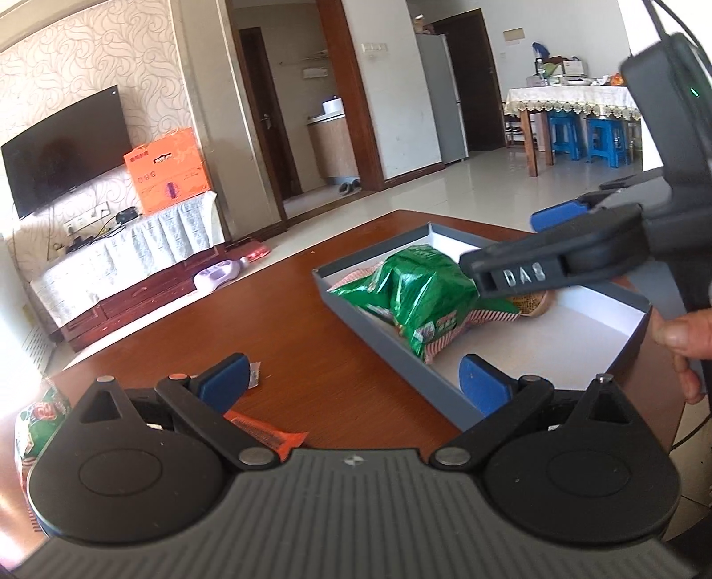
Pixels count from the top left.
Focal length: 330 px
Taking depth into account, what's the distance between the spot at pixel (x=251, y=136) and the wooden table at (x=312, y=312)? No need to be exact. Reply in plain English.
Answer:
approx 2.2 metres
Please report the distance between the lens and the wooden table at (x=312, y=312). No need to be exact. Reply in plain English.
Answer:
The camera is 0.4 metres from the wooden table at (x=312, y=312).
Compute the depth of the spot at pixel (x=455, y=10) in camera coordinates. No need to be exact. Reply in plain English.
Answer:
Close to 3.5 metres.
